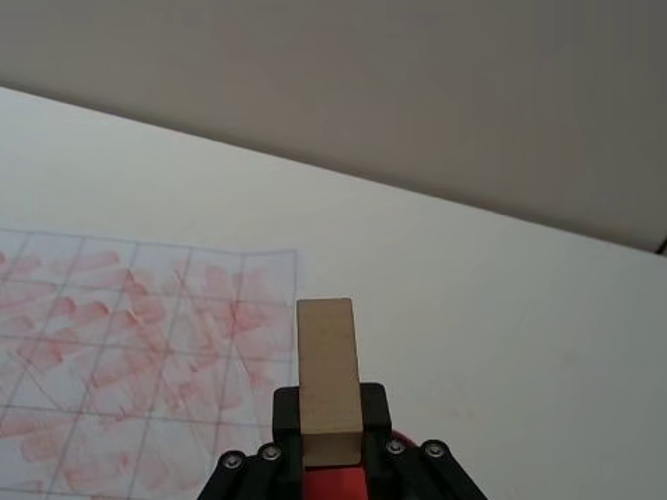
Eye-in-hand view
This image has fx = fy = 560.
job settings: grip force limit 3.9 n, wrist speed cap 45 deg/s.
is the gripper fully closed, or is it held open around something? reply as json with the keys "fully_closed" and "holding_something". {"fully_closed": false, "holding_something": true}
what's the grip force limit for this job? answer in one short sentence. the grip force limit is 3.9 n.
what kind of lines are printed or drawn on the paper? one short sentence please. the paper has a grid of crossing lines on it.
Say the depth of the spot seen at <329, 378>. Report lengths in inches. Roughly is fine. Leave out the unit. 6
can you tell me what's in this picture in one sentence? a black gripper holds a plain tan block over a white surface, next to a gridded sheet covered in reddish smears.
